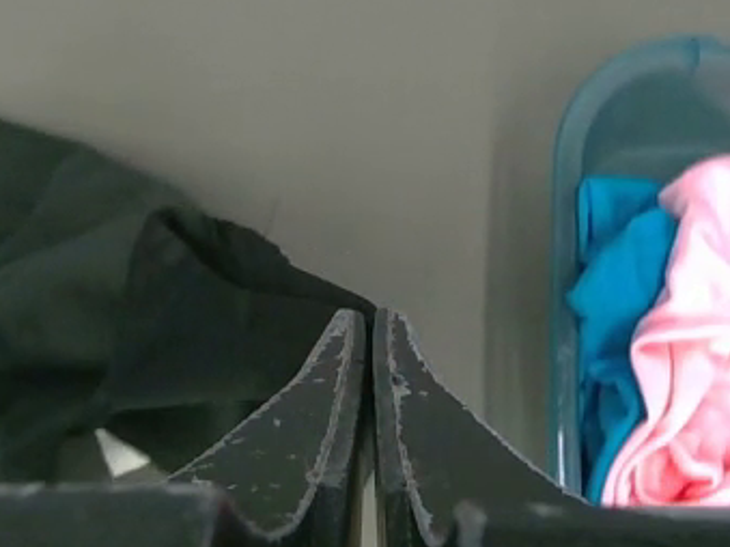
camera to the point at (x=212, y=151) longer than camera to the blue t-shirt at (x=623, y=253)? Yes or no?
yes
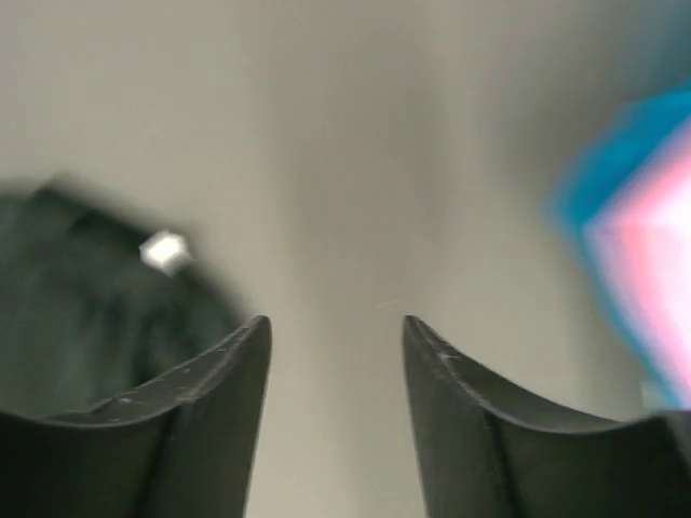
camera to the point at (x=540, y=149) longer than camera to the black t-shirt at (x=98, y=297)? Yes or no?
no
